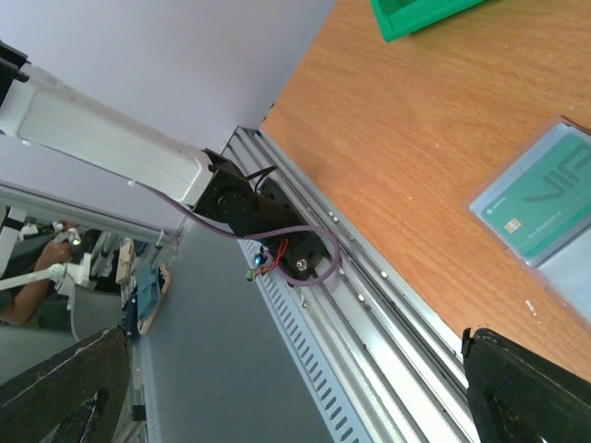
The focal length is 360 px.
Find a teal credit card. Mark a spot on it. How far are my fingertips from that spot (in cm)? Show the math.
Where the fingertips would meet: at (295, 347), depth ≈ 9.5 cm
Teal credit card: at (536, 205), depth ≈ 27.6 cm
Ahead = object depth − fingertip depth = 27.6 − 9.5 = 18.1 cm
Right of the fingertips ≈ 18.7 cm
Down from the fingertips ≈ -4.4 cm
Total distance = √(ahead² + right² + down²) = √(18.1² + 18.7² + (-4.4)²) = 26.4 cm
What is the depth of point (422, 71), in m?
0.421
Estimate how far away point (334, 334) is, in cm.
39.8
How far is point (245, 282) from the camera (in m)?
0.564
